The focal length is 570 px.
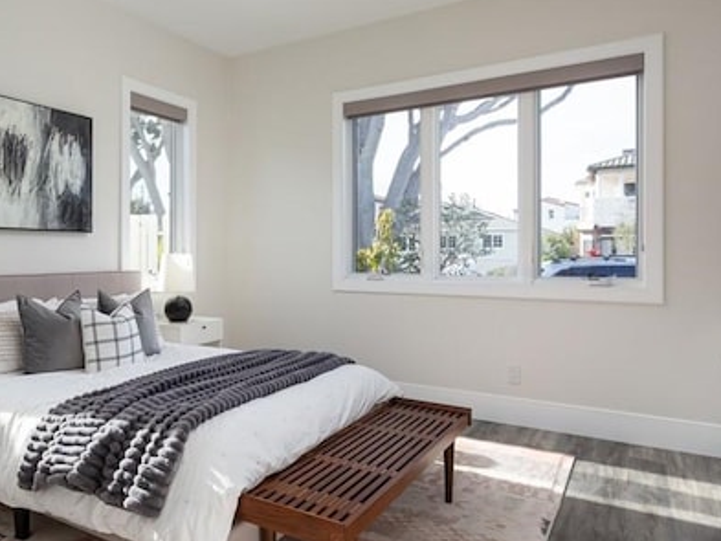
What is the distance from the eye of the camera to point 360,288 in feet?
15.2

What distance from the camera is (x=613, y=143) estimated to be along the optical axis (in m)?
3.98

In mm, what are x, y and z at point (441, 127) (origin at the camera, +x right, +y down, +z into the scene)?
(581, -1084, 4463)

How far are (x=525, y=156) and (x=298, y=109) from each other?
188 cm

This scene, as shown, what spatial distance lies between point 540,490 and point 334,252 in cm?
235

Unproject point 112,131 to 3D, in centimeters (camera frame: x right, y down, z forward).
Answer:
(-180, -101, 392)

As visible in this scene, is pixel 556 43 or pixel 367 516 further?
pixel 556 43

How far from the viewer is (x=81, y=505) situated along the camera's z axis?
1960 mm

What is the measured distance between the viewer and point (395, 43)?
14.7ft

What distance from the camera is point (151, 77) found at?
4.27 m

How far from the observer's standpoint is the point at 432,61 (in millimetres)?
4355

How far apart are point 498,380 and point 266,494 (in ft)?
8.65

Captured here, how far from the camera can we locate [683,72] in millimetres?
3711

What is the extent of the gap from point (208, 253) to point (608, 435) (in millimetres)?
3259

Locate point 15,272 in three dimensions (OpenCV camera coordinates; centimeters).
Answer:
(-213, 1, 326)

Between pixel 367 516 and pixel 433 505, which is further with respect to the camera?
pixel 433 505

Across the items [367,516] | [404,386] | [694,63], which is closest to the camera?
[367,516]

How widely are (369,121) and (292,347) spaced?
6.49ft

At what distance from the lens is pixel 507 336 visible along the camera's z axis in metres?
4.18

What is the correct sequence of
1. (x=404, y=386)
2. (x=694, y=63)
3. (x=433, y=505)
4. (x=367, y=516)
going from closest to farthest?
(x=367, y=516) → (x=433, y=505) → (x=694, y=63) → (x=404, y=386)

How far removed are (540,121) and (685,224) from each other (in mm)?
1097

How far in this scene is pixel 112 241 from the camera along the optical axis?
393 centimetres
